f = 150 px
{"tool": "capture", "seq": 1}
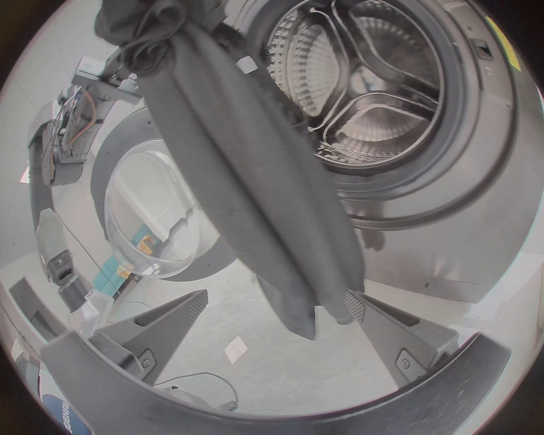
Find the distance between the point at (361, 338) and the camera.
Roughly 26.5 centimetres.

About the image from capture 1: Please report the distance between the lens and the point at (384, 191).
Roughly 17.7 centimetres.

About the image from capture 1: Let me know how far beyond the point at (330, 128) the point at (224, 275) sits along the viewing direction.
Roughly 33.8 centimetres.

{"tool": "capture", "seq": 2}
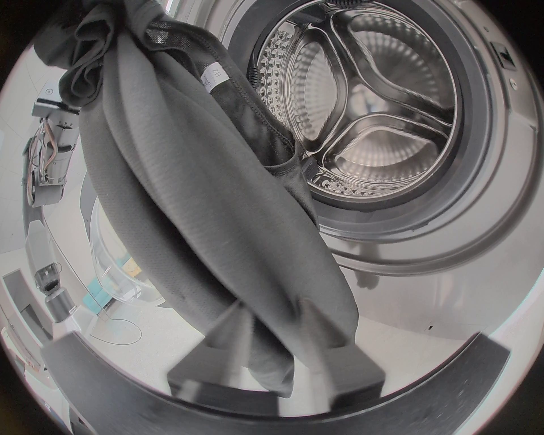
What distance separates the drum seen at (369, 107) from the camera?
Roughly 26.3 centimetres.

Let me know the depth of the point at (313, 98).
Roughly 33.8 centimetres.

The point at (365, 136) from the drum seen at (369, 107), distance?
Roughly 7.7 centimetres.

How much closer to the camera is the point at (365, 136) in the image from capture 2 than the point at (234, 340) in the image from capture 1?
10.8 centimetres.

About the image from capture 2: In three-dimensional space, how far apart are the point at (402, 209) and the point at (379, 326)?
Roughly 33.3 centimetres.

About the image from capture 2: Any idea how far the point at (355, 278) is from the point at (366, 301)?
Roughly 8.6 centimetres.

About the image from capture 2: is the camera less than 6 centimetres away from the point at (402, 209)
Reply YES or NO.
NO.

